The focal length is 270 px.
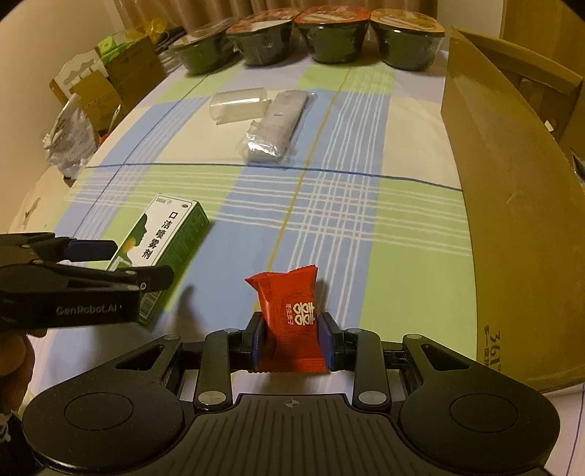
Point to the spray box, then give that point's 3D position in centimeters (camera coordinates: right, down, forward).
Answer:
[168, 238], at (-9.9, -1.2, 20.9)

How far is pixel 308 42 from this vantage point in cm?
37.2

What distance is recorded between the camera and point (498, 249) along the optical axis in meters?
0.140

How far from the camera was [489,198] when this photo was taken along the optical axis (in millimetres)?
157

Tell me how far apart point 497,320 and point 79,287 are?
9.04 inches

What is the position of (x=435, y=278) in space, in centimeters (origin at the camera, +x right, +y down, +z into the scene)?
(11.0, 1.9, 18.7)

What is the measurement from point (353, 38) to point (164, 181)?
14.68 inches

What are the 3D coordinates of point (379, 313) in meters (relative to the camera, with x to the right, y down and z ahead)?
(0.062, 0.042, 0.183)

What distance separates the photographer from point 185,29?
42.55 inches

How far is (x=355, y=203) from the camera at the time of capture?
9.29 inches

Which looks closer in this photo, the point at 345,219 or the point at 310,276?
the point at 310,276

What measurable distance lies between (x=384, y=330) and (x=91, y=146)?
1217 millimetres

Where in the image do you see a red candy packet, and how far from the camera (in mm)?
[288, 318], 139 mm

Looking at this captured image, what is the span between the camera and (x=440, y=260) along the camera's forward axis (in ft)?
0.636

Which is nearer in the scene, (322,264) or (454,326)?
(454,326)

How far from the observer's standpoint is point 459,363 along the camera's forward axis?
6.8 centimetres

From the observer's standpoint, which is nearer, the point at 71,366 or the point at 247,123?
the point at 71,366

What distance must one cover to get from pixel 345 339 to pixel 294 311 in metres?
0.044

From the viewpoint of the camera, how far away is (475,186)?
0.185 metres
